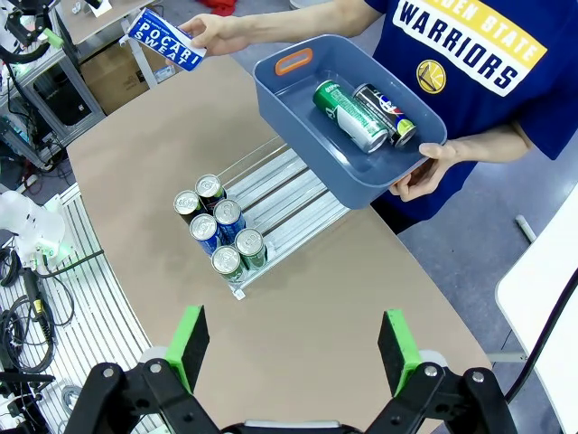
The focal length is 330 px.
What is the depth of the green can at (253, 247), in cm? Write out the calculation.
Physical span ~ 4.5 cm
Opposite edges: (241, 254), (263, 242)
Apparent span = sqrt((263 - 241)**2 + (254 - 242)**2) = 25 px
Distance = focal length * physical span / apparent span = 330 * 4.5 / 25 = 59.4 cm
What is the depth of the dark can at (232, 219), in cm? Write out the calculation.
Physical span ~ 4.5 cm
Opposite edges: (220, 225), (242, 215)
Apparent span = sqrt((242 - 220)**2 + (225 - 215)**2) = 24 px
Distance = focal length * physical span / apparent span = 330 * 4.5 / 24 = 61.9 cm
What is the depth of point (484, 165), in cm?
182.5
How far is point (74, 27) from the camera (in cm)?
128.3
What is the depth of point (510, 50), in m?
0.36
